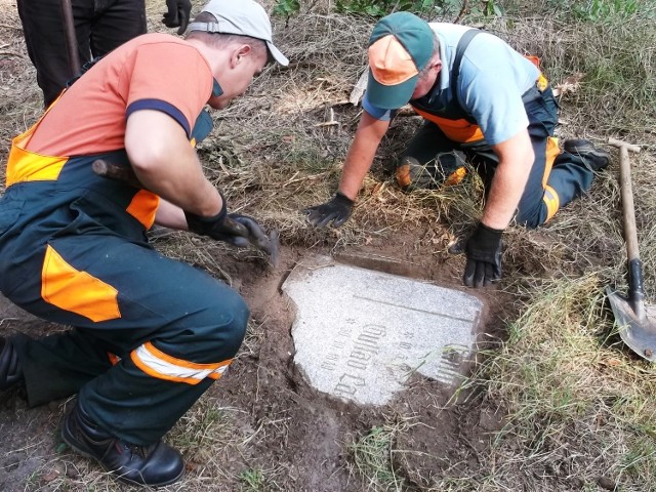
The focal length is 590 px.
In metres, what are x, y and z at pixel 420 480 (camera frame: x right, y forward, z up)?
(0.33, 2.09, -0.82)

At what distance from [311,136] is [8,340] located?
2.31 m

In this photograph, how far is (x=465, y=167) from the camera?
339 centimetres

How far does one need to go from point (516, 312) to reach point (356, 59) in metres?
2.55

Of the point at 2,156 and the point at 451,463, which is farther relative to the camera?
the point at 2,156

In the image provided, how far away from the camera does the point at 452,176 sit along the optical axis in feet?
11.0

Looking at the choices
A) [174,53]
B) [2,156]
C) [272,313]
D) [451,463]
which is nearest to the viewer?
[174,53]

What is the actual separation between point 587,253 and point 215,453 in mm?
2129

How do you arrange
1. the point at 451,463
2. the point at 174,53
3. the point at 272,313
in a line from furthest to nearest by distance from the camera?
1. the point at 272,313
2. the point at 451,463
3. the point at 174,53

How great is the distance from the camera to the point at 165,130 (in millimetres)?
1564

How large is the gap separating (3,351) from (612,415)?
7.56ft

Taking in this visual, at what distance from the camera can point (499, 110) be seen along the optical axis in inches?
103

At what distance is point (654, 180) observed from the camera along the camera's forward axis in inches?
142

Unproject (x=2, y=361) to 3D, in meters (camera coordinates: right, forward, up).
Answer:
(-1.19, 2.17, -0.42)

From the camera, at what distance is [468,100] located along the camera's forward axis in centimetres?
270

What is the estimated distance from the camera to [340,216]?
128 inches

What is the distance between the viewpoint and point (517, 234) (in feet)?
10.0

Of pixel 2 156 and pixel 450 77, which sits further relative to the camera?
pixel 2 156

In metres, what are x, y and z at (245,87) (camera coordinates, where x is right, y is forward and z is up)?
(-0.28, 2.03, 0.54)

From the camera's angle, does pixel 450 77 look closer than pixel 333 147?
Yes

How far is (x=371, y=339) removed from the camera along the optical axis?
103 inches

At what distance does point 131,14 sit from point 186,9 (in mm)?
303

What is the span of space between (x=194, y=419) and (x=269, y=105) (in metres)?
2.67
